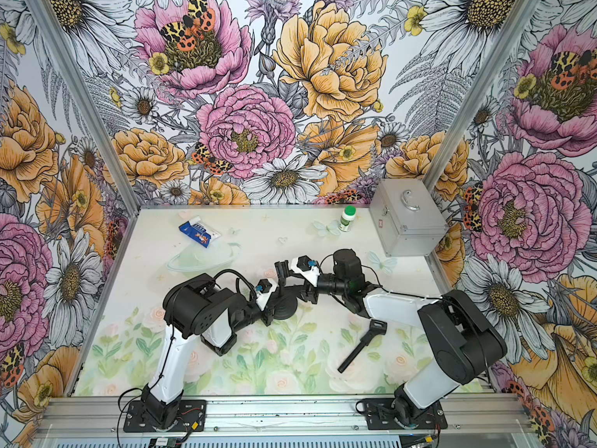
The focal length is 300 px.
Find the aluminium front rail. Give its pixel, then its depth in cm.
(74, 414), 78.7 cm
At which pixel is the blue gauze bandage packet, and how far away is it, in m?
(204, 235), 1.097 m
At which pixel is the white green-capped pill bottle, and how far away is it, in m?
(348, 215), 1.096 m
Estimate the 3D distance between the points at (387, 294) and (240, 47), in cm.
75.1
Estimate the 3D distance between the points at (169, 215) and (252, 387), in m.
0.74
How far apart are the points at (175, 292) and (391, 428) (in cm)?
63.2
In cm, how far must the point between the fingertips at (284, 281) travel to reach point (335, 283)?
15.3
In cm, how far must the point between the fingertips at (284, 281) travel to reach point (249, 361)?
24.8
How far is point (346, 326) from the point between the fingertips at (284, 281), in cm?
25.2
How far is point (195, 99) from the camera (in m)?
0.93
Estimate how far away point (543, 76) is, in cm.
70.3
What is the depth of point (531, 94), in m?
0.74
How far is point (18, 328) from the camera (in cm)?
68.1
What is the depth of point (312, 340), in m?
0.89
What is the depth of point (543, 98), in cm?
70.5
